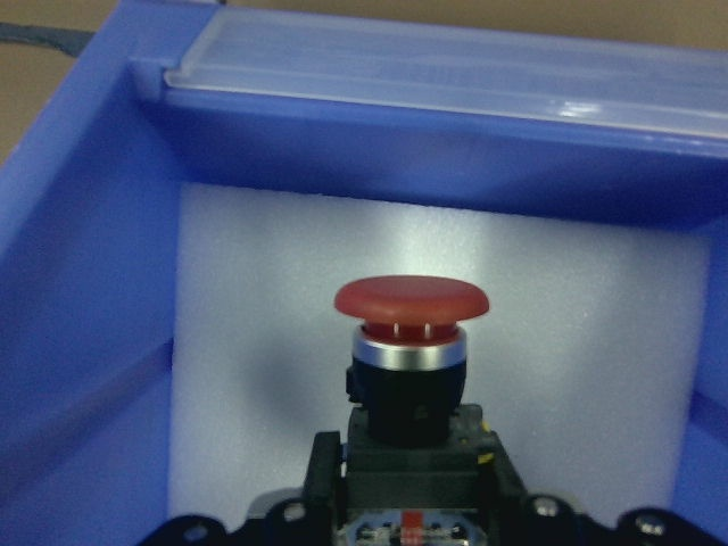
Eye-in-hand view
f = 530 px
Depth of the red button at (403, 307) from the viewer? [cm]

13.2 centimeters

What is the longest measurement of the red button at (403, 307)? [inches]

1.6 inches

